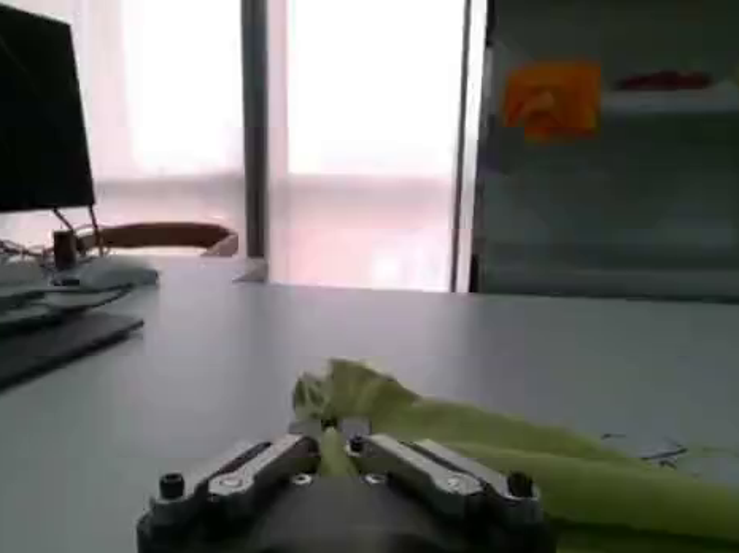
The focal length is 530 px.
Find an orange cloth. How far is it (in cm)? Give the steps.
Position in the image: (552, 96)
Endpoints: (504, 100), (599, 100)
Size in pixels = 599 - 504 = 95 px
Real size ≈ 18.2 cm
Distance from the camera = focal length · real size / size in pixels = 530 · 18.2 / 95 = 101.5 cm
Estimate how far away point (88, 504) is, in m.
0.237
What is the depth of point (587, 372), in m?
0.391
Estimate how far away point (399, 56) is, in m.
1.661
